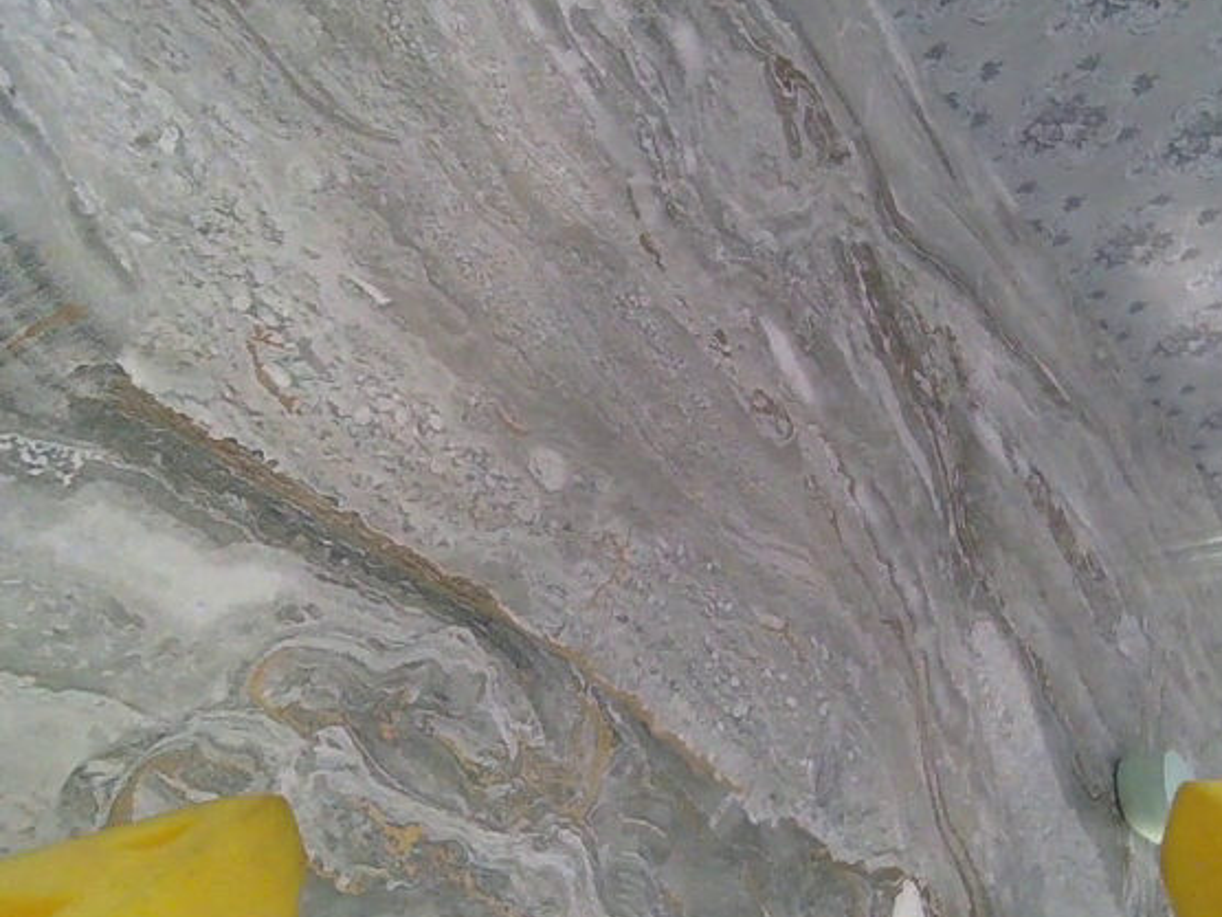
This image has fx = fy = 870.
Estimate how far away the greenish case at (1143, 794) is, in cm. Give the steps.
Actual size ~ 4.1 cm
Opposite edges: (1127, 825), (1167, 749)
Apparent size = sqrt((1167 - 1127)**2 + (825 - 749)**2) = 86 px
Distance from the camera = focal length * actual size / apparent size = 870 * 4.1 / 86 = 41.5 cm
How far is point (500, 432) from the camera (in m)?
0.193
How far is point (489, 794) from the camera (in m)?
0.170
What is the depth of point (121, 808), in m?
0.125
